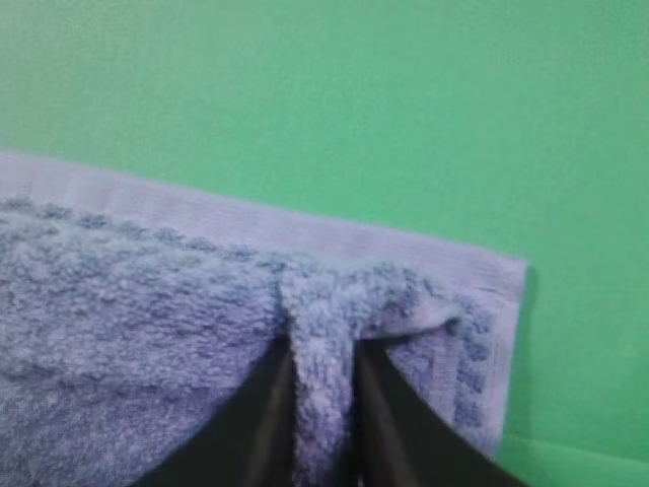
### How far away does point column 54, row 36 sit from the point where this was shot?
155 millimeters.

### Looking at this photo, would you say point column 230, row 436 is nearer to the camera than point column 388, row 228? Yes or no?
Yes.

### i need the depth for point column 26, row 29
155 millimeters.

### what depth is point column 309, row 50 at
154 millimeters.

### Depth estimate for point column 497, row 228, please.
146 millimeters.

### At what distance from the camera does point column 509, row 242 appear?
146 millimeters.

